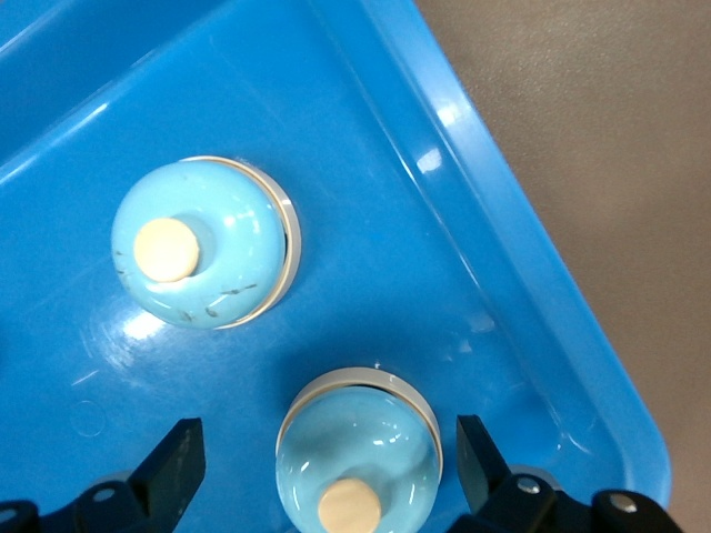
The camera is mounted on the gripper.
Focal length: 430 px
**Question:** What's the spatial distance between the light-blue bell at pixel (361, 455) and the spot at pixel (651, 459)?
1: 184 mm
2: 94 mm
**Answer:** 2

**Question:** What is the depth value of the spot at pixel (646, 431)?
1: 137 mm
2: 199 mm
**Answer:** 1

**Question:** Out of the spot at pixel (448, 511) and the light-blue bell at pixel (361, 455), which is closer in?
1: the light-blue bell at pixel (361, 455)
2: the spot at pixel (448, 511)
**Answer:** 1

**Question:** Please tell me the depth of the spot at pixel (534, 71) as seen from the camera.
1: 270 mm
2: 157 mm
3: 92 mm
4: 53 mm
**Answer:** 2

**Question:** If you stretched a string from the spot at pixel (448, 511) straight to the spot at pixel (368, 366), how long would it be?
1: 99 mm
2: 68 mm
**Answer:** 2

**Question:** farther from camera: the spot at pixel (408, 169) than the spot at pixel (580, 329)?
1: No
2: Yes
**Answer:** 2

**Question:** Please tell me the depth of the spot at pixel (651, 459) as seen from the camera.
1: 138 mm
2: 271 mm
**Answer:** 1

